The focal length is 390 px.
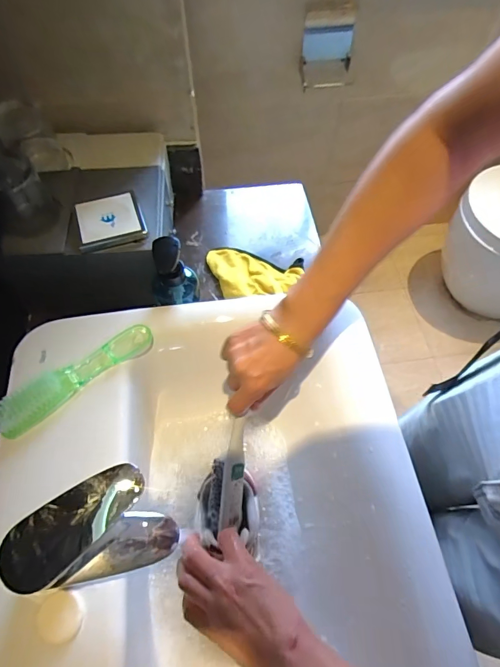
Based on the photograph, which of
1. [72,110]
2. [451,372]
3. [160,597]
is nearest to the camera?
[160,597]

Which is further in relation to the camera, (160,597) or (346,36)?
(346,36)

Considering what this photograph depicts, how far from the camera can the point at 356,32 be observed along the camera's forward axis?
0.93 metres

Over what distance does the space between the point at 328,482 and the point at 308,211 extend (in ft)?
1.62

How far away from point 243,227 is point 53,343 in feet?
1.30

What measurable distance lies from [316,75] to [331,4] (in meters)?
0.16

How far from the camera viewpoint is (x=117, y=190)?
0.55m

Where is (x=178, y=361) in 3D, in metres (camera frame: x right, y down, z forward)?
(-0.098, 0.038, 0.539)

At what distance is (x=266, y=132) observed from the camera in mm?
1108

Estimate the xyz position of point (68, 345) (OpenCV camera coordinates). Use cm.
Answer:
(-22.2, 1.5, 47.7)

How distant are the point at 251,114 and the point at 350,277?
2.943 ft

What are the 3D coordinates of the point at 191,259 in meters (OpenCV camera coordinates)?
(-0.102, -0.128, 0.676)

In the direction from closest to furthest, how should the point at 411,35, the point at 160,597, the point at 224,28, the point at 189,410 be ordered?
the point at 160,597
the point at 189,410
the point at 224,28
the point at 411,35

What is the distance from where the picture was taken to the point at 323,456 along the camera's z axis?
0.47 m

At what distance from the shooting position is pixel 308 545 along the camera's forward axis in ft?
1.48

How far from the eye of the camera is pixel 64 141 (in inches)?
23.52

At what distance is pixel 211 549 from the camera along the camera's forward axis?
38.0 centimetres

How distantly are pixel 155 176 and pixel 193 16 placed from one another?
508 millimetres

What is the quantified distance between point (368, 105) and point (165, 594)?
122.4cm

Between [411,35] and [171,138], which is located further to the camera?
[411,35]

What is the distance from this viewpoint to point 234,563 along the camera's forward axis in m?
0.34

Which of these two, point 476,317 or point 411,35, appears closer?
point 411,35

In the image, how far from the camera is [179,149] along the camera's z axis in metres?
0.67
